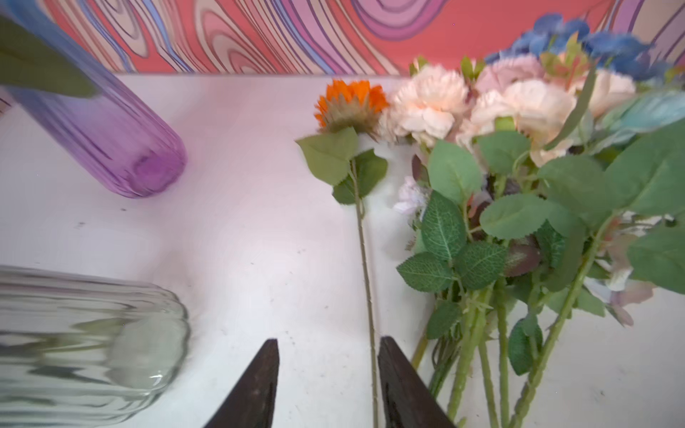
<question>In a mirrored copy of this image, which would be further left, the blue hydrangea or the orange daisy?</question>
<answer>the blue hydrangea</answer>
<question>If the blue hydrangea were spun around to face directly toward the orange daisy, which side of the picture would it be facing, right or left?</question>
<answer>left</answer>
